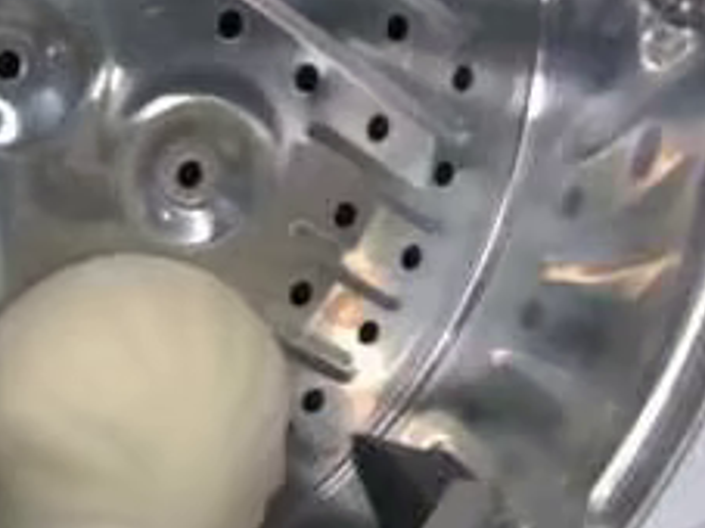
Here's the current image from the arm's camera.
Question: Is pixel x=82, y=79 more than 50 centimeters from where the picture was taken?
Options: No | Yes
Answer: No

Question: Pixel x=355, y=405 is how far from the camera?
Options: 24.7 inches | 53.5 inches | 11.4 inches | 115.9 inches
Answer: 11.4 inches

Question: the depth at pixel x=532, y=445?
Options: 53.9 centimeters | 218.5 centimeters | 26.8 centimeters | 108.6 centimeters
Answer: 26.8 centimeters

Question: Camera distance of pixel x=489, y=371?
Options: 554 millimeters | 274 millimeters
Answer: 274 millimeters

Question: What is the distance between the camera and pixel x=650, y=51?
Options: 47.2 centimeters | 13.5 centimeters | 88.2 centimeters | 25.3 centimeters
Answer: 25.3 centimeters

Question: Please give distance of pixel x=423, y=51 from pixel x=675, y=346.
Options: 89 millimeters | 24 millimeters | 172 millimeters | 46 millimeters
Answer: 89 millimeters

